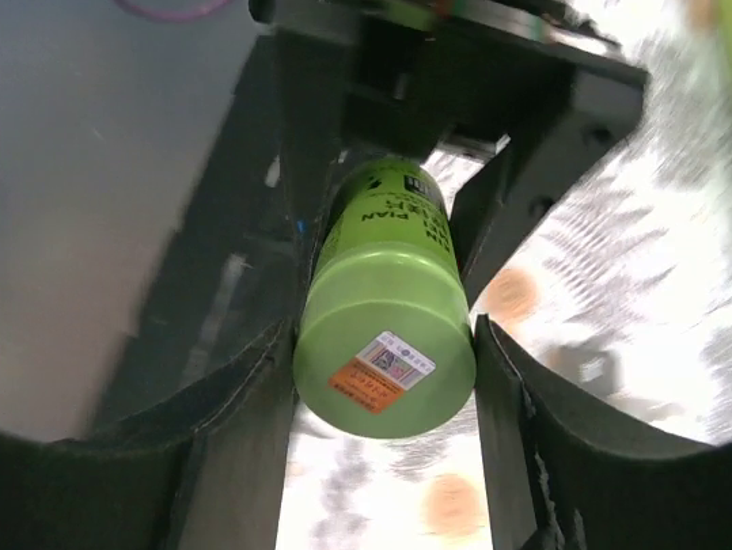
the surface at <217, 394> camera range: 9 cm
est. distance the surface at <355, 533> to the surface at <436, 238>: 24 cm
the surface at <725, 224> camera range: 39 cm
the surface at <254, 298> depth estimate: 38 cm
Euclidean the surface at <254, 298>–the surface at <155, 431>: 30 cm
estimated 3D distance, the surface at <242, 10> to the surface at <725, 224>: 43 cm
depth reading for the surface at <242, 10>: 46 cm
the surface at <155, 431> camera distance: 8 cm
